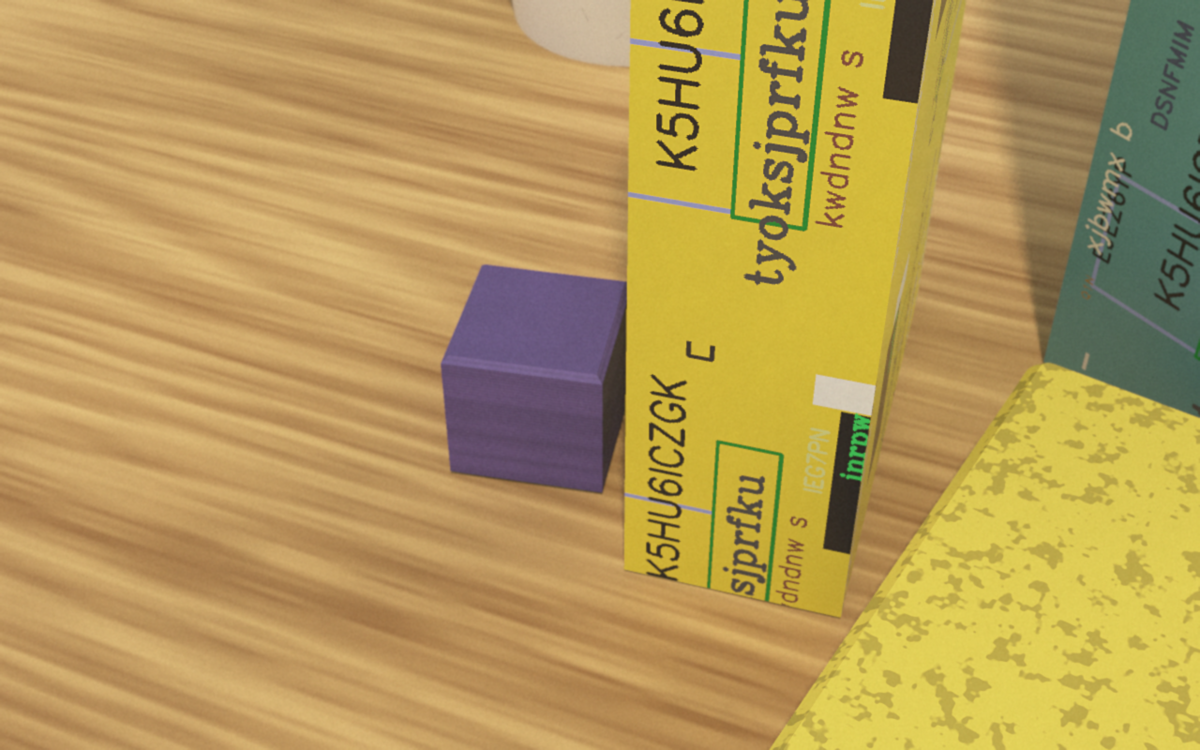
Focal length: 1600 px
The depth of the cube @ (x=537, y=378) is 26cm.
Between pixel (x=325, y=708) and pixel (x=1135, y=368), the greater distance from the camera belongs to pixel (x=1135, y=368).
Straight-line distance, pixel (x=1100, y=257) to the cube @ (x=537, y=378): 10cm.
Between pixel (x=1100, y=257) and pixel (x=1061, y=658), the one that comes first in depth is pixel (x=1061, y=658).
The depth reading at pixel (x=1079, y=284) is 29cm.
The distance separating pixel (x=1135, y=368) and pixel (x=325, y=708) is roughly 15cm.
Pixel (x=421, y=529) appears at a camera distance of 27cm.
